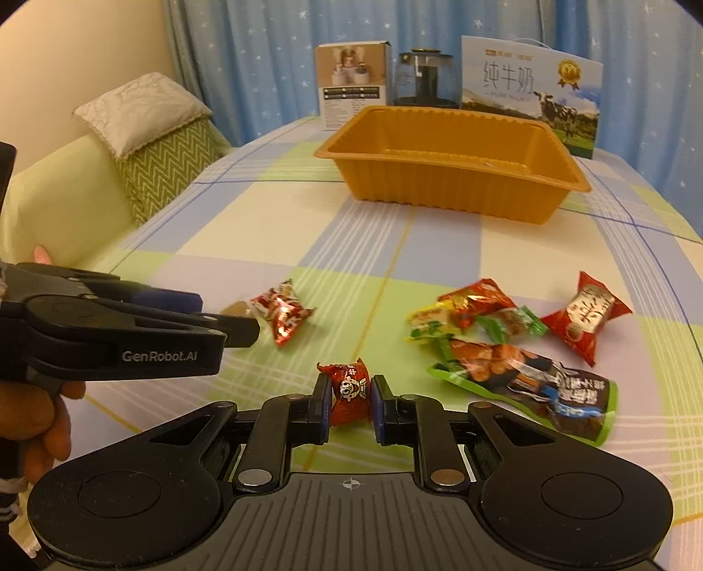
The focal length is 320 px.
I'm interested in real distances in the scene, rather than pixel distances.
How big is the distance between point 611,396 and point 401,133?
16.90 inches

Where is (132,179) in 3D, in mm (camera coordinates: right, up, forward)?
(-782, 447, 932)

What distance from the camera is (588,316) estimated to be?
6.63 inches

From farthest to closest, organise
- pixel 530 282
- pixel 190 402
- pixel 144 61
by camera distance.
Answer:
1. pixel 144 61
2. pixel 530 282
3. pixel 190 402

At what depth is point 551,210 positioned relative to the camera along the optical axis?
0.28 m

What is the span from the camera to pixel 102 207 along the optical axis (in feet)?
3.07

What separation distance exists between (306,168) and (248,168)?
0.10 metres

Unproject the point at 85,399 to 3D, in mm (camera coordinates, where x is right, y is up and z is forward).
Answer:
(-203, -73, 183)

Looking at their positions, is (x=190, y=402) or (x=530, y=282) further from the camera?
(x=530, y=282)

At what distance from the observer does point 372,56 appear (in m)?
0.48

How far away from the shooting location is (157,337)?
108 millimetres

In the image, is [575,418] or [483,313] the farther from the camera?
[483,313]

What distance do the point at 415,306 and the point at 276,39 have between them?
1.22 m

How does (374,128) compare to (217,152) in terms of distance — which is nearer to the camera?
(374,128)

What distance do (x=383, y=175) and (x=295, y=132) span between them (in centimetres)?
41.2

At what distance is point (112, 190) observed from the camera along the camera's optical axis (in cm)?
94.3

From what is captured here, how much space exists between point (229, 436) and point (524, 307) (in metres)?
0.19

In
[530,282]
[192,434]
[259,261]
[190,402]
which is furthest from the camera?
[259,261]

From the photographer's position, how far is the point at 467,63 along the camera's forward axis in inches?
17.27

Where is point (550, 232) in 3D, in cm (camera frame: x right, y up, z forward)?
(20.6, 7.4, 28.8)

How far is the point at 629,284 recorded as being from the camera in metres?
0.22

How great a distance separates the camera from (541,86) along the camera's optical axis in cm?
41.7

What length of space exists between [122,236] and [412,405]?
1378mm
